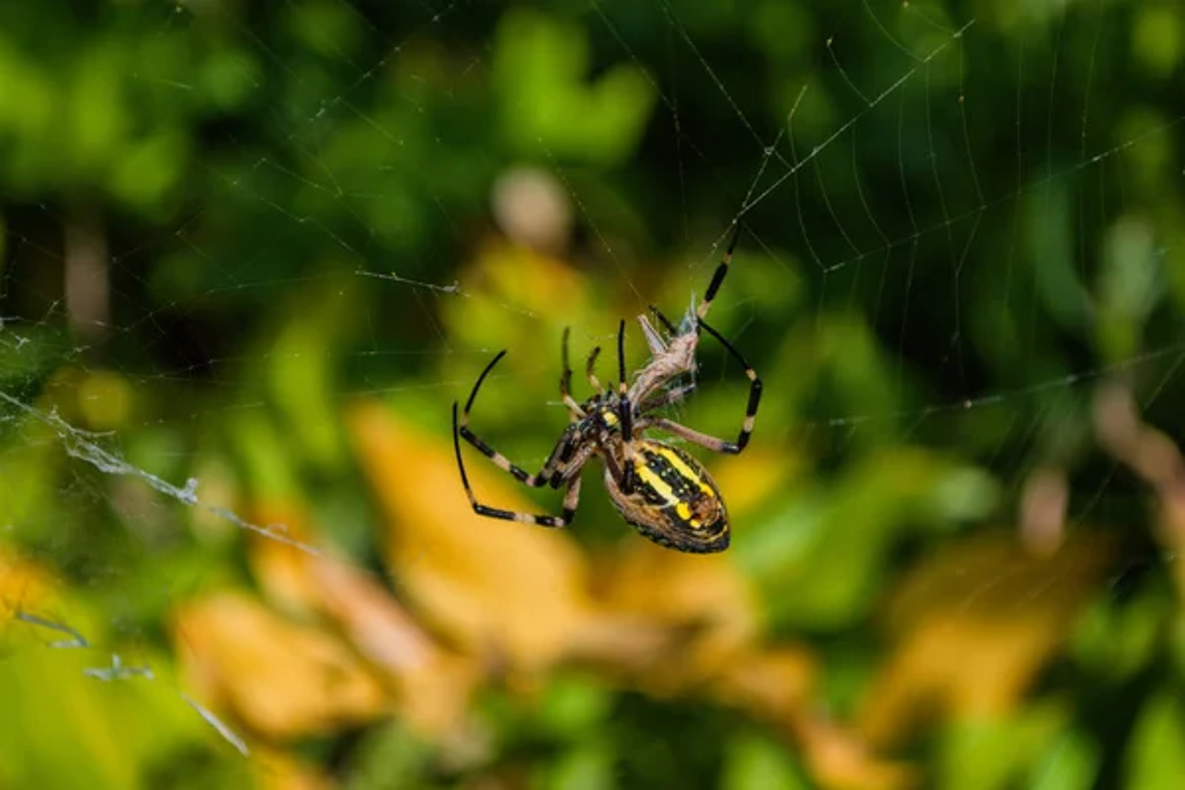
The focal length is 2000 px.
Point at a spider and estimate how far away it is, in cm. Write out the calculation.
Position in the image: (627, 445)
Edge pixels: (476, 512), (757, 378)
Size in the image = sqrt((757 - 476)**2 + (512 - 378)**2) = 311 px
Actual size ~ 3.1 cm
Distance from the camera = focal length * actual size / size in the image = 2000 * 3.1 / 311 = 19.9 cm
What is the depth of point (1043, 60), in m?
0.202
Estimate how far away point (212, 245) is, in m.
0.219
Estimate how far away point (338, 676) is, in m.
0.185
